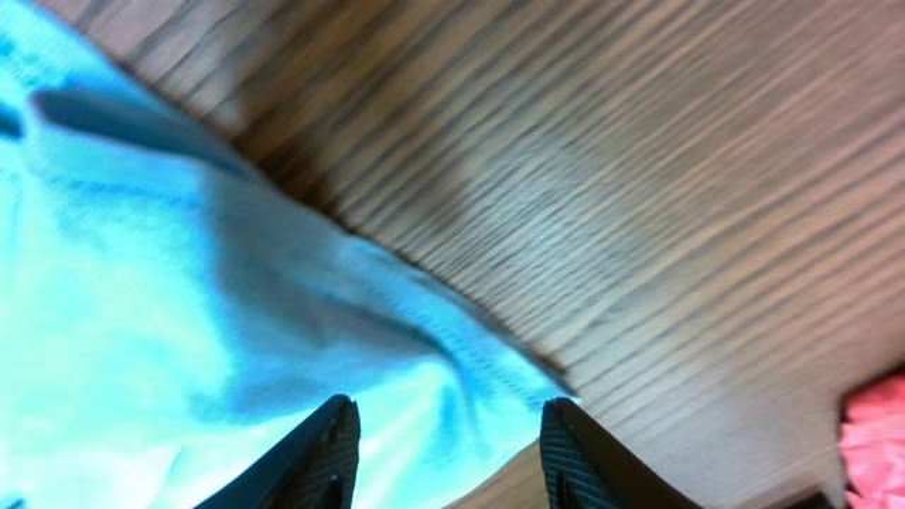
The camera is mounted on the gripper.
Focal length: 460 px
- Give the horizontal offset in the image from the fingertips to the coral-red garment at (871, 444). Use a full sentence.
- The horizontal offset in the image from the tool tip to the coral-red garment at (871, 444) is 194 mm to the right.
- How far ahead of the fingertips is the coral-red garment at (871, 444), measured along the gripper's pointing direction? Use a full sentence.
- The approach-axis offset between the TCP and the coral-red garment at (871, 444) is 83 mm.
- Gripper vs the coral-red garment at (871, 444) in the camera picture: move up or move down to point straight at it? Use a full sentence.
- Aiming the end effector at the coral-red garment at (871, 444) requires, in the camera image, a move down.
